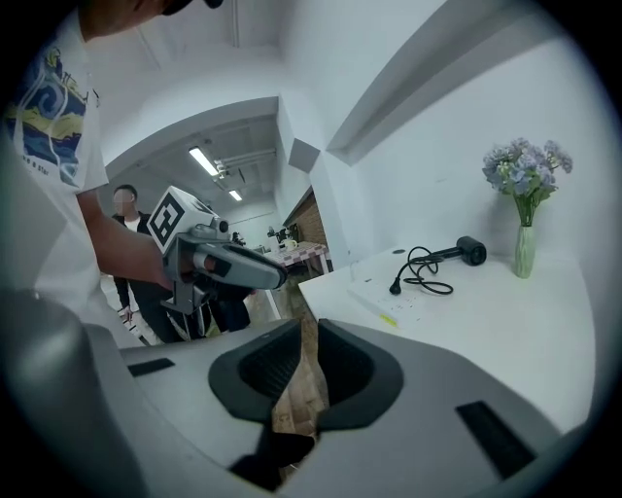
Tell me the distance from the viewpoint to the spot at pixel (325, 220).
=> From where the picture was taken, the spot at pixel (325, 220) is about 1.327 meters away.
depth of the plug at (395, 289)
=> The depth of the plug at (395, 289) is 0.318 meters.
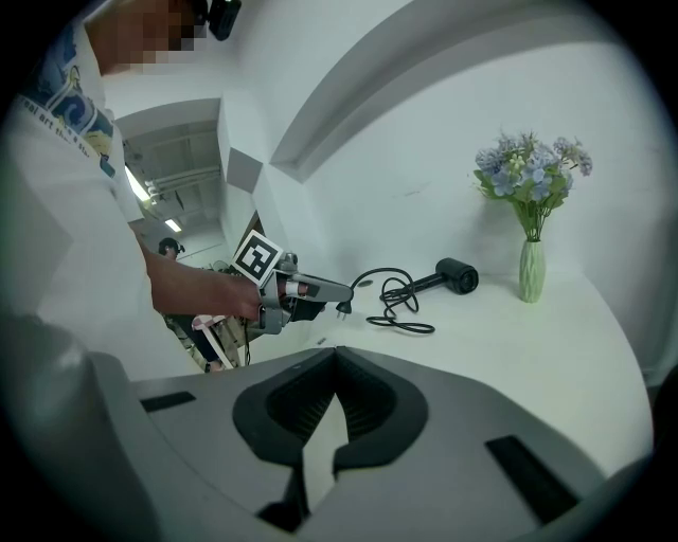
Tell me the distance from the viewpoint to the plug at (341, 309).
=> From where the picture was taken, the plug at (341, 309) is about 0.281 meters away.
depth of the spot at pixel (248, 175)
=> The depth of the spot at pixel (248, 175) is 0.879 meters.
